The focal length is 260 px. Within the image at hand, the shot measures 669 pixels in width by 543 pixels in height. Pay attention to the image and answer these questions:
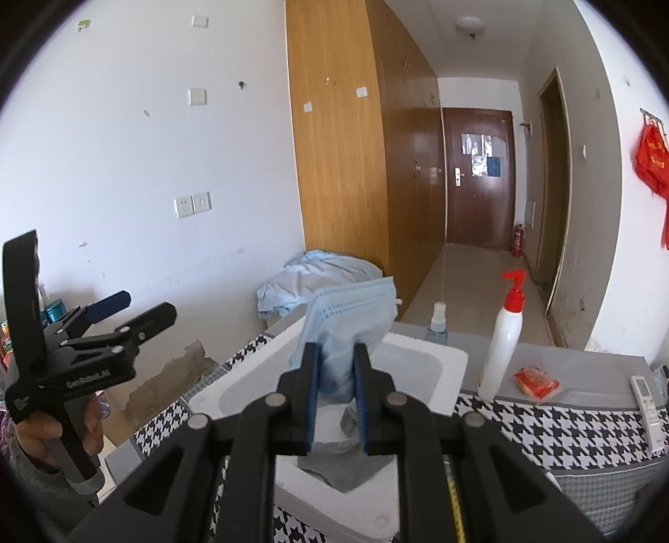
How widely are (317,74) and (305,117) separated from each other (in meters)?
0.300

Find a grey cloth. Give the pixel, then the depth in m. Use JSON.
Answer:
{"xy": [347, 464], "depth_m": 0.231}

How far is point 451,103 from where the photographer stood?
2652 millimetres

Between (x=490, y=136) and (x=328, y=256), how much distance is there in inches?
118.28

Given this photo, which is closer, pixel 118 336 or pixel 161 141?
pixel 118 336

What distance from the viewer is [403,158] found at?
1.473 meters

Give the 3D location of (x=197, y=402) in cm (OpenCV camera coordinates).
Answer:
(-11.0, 9.5, 16.9)

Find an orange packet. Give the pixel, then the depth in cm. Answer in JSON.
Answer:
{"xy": [536, 382], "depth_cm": 28.9}

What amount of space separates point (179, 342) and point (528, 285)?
2.969 metres

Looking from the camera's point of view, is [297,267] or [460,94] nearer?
[297,267]

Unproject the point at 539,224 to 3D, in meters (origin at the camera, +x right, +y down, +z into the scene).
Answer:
(2.183, -0.633, 2.033)

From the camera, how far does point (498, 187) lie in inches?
111.52

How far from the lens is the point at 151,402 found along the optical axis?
84.6 centimetres

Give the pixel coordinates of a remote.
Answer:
(646, 401)

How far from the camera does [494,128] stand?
2.494m

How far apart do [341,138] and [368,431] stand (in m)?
1.490

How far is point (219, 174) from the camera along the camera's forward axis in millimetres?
1052

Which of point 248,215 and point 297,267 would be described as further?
point 297,267

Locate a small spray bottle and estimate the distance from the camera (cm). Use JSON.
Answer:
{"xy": [438, 324], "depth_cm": 35.2}

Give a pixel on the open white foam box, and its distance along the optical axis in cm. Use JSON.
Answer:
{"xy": [418, 364], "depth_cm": 21.9}

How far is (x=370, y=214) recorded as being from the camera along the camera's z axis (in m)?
1.391

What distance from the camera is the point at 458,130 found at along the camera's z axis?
2795 millimetres
